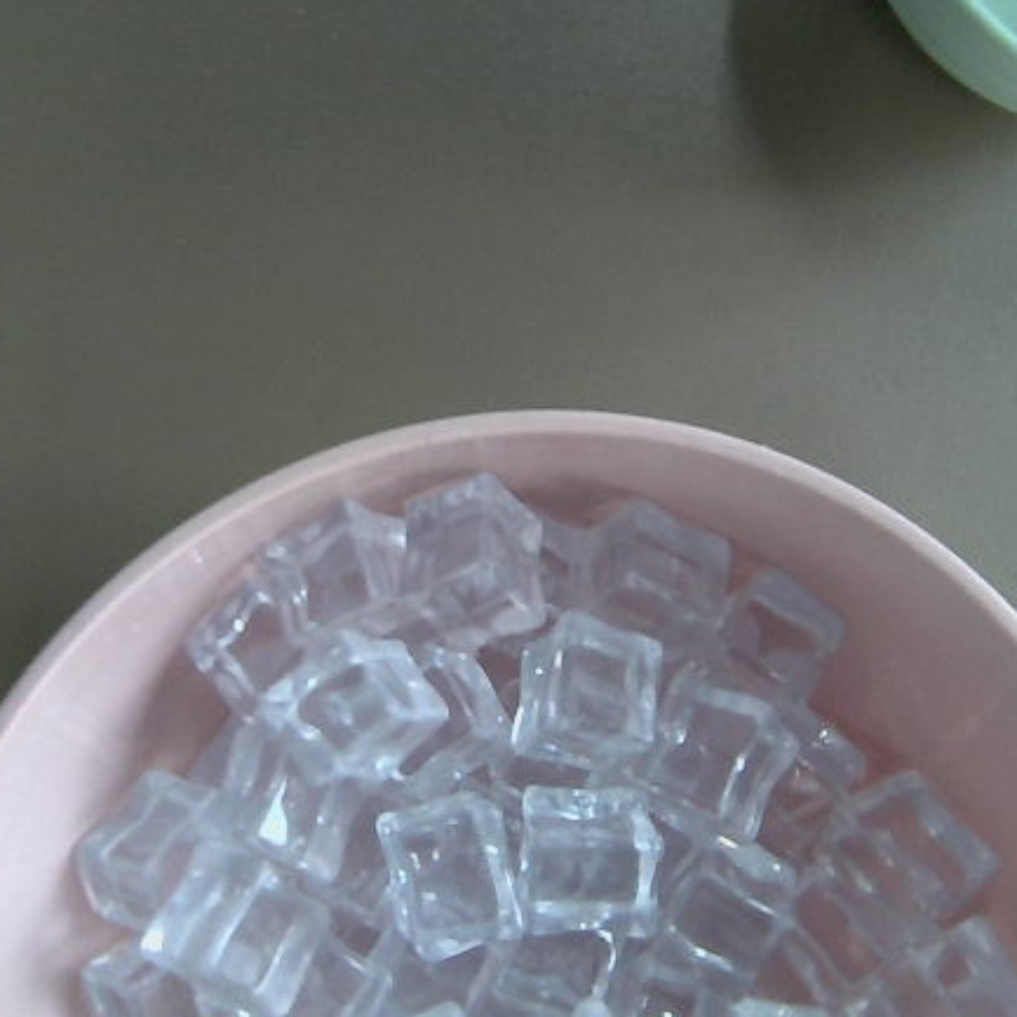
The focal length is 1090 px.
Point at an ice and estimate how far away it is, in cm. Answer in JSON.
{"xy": [590, 846], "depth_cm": 21.0}
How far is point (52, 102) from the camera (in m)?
0.262
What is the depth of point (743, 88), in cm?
27.0
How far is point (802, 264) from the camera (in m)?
0.269
